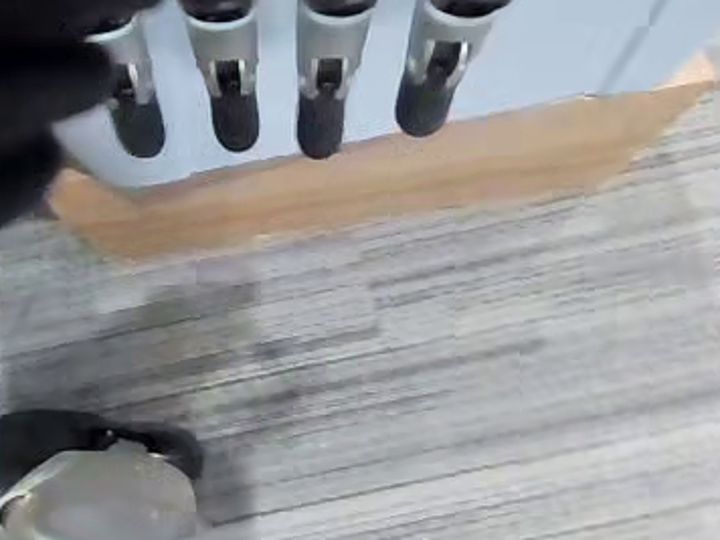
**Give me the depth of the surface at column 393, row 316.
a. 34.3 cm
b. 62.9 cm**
b.

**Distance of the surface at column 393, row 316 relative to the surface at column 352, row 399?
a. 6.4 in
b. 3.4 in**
b.

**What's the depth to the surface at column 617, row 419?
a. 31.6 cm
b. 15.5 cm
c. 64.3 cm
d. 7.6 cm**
c.

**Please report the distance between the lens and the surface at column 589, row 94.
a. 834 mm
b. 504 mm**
b.

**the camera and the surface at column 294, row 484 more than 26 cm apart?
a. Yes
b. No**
a.

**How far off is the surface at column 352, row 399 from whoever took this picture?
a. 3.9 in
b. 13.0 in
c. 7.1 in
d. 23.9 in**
d.

